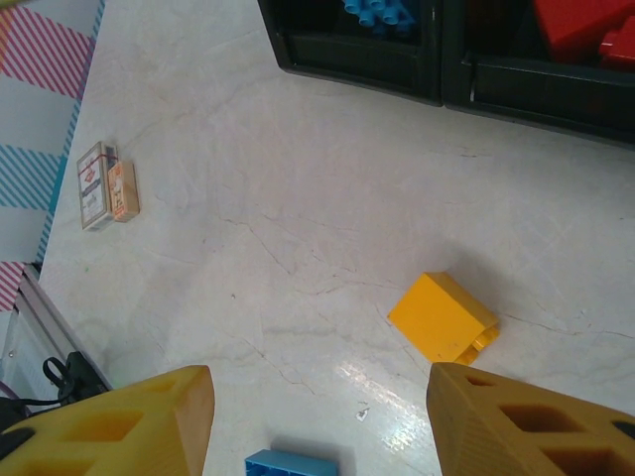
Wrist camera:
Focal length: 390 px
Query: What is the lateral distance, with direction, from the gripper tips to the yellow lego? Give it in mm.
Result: right: 60
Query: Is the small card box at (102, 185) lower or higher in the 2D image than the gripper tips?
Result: higher
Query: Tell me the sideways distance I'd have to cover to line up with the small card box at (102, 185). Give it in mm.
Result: left: 233
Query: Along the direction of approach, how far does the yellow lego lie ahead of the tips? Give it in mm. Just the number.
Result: 83
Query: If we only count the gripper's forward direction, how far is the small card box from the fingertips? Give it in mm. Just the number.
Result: 337
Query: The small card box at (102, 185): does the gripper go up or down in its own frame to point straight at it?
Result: down
